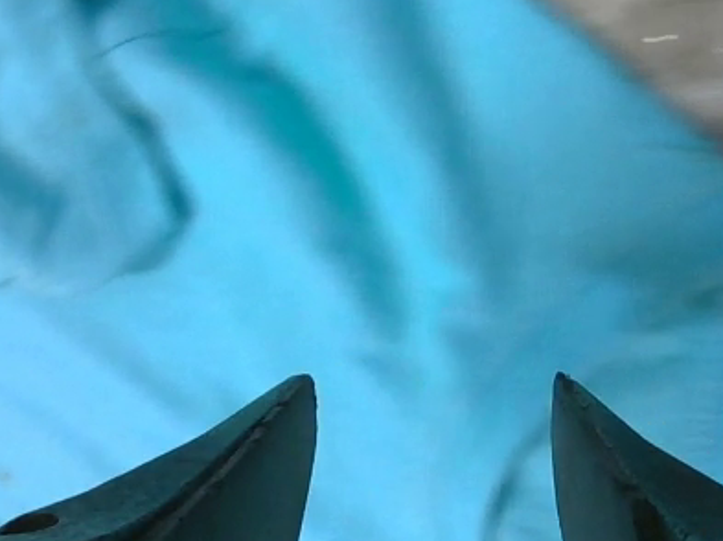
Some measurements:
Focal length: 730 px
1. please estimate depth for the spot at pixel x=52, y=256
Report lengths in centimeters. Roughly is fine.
21 cm
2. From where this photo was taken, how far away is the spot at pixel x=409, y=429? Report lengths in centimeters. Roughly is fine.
21 cm
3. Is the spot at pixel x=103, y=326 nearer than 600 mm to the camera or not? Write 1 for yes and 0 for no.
1
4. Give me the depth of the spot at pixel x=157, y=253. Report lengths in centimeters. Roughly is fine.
22 cm
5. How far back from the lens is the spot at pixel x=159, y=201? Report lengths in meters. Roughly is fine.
0.21 m
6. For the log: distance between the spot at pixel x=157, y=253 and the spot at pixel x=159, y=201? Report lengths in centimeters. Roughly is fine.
2 cm
